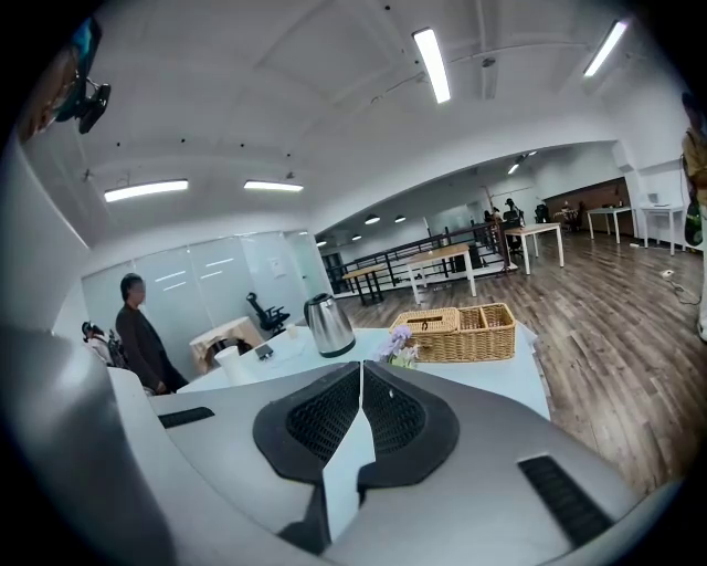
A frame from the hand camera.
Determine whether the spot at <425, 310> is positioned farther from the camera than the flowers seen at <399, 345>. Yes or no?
Yes
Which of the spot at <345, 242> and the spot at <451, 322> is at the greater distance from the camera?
I'd go with the spot at <345, 242>.
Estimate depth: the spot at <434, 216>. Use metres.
About 3.84 metres.
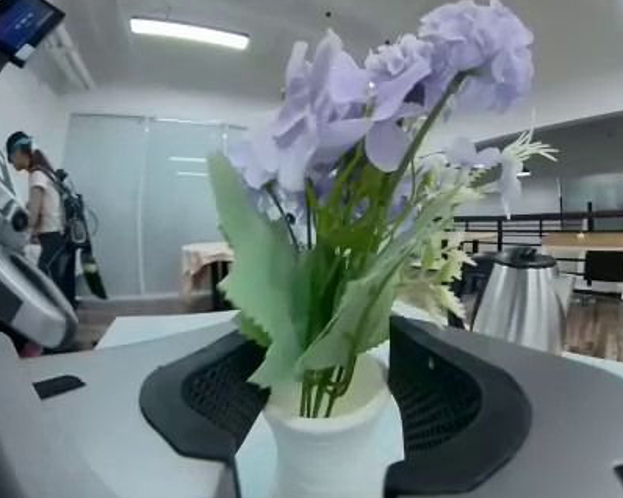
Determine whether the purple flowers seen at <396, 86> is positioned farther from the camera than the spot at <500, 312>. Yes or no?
No
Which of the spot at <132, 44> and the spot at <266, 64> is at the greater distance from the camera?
I'd go with the spot at <266, 64>.
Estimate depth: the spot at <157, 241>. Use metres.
About 2.77 metres.
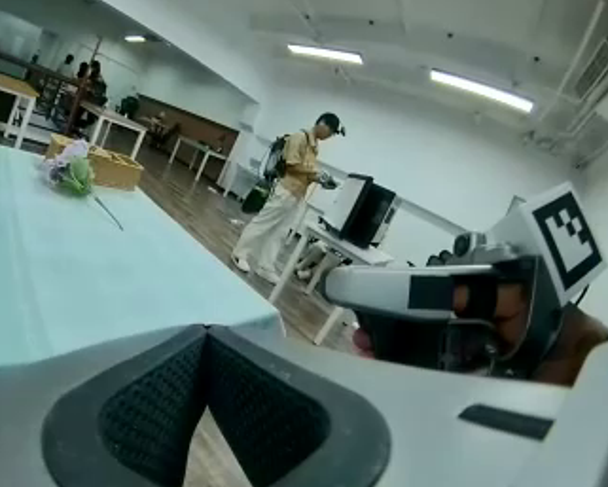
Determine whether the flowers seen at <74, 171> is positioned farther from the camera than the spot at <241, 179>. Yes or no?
No
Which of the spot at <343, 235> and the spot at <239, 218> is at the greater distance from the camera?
I'd go with the spot at <239, 218>.
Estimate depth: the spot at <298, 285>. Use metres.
About 3.08 metres.
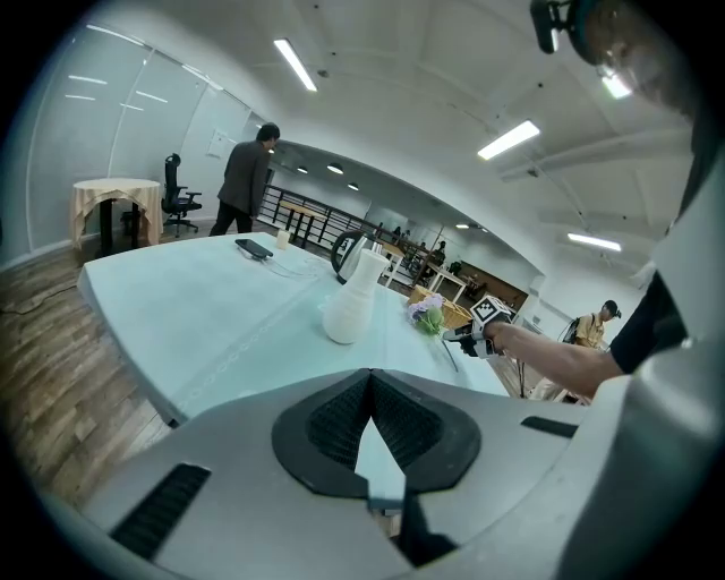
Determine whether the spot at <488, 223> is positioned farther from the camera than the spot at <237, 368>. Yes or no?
Yes
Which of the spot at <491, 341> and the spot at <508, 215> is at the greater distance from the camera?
I'd go with the spot at <508, 215>.
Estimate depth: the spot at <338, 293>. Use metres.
About 0.34 metres.
